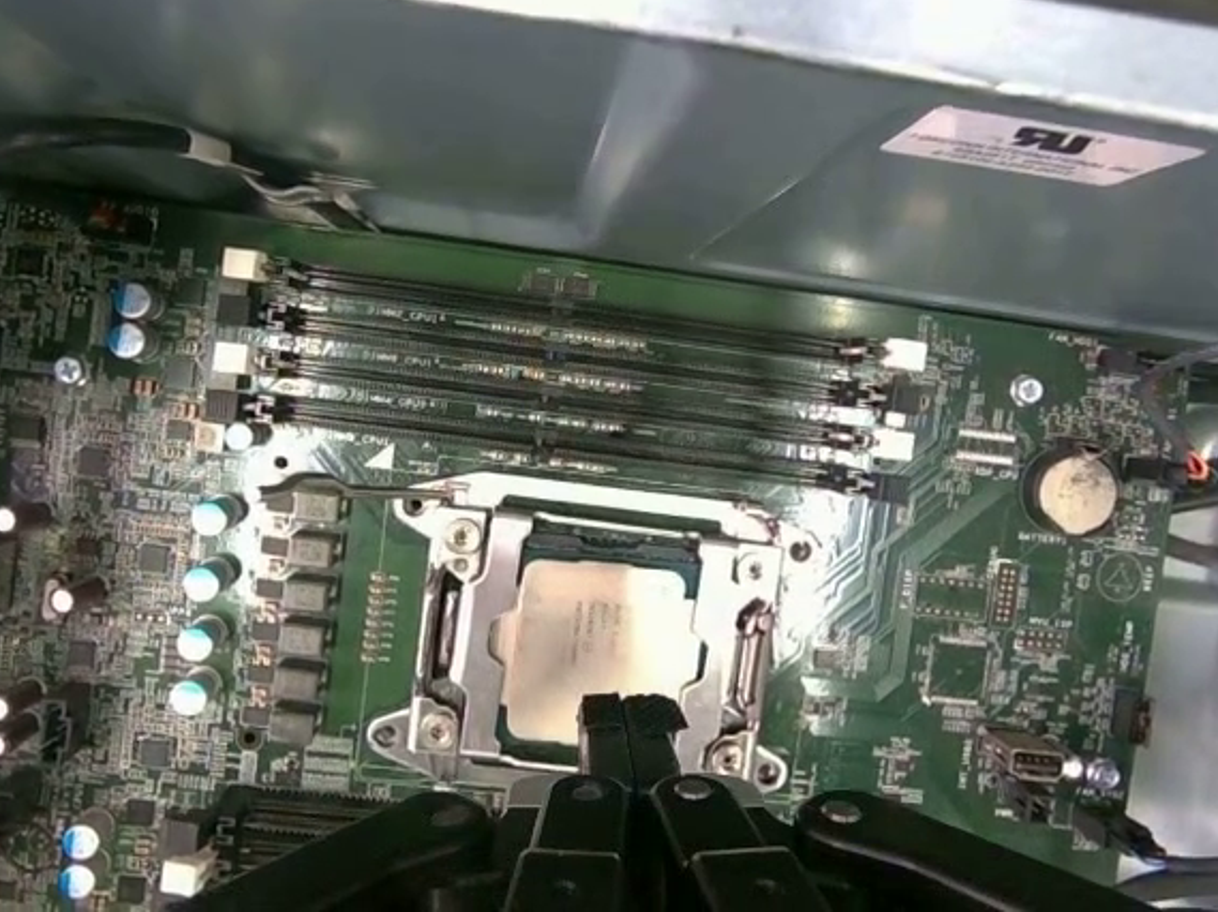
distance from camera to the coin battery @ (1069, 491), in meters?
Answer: Approx. 0.206m
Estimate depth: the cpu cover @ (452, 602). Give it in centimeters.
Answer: Approx. 19.8cm
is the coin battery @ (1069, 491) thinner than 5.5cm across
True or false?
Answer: True
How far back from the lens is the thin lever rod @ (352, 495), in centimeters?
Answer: Approx. 20.0cm
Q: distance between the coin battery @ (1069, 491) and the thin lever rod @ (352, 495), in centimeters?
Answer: Approx. 17.4cm
